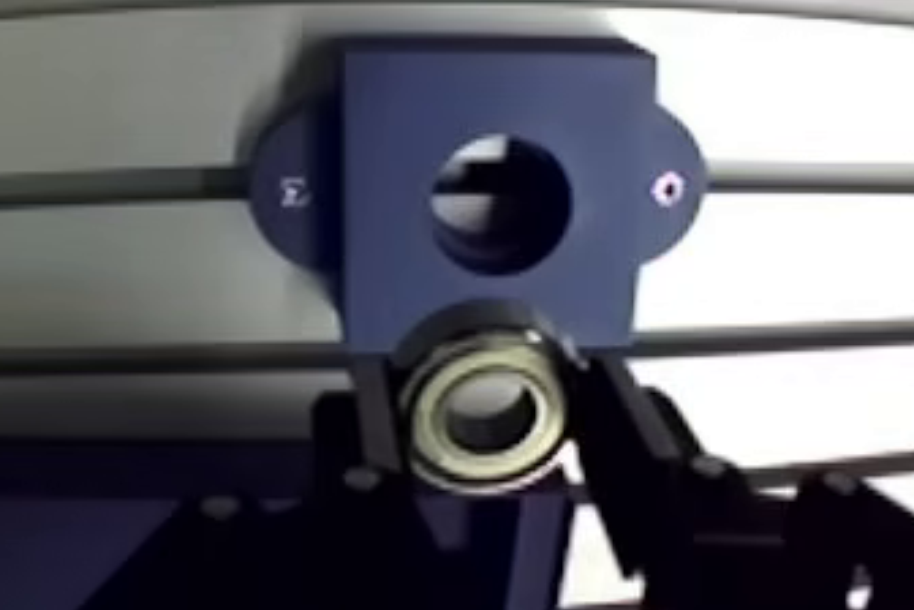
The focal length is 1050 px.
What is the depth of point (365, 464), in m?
0.140
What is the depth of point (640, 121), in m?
0.238
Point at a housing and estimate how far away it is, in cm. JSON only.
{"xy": [387, 132], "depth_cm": 23.8}
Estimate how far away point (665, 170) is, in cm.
25.8
